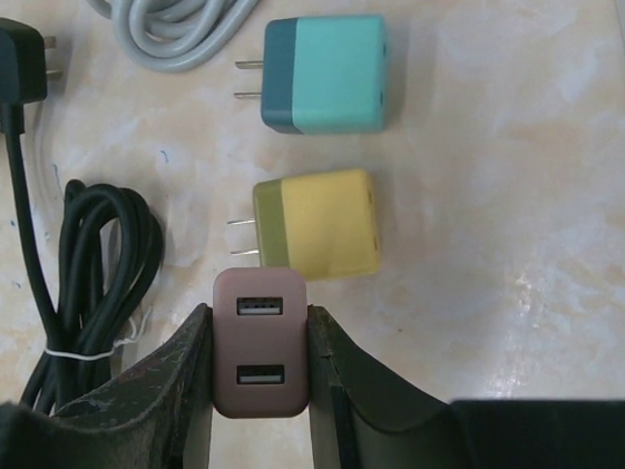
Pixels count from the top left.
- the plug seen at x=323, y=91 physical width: 0.046 m
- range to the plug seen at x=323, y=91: 0.178 m
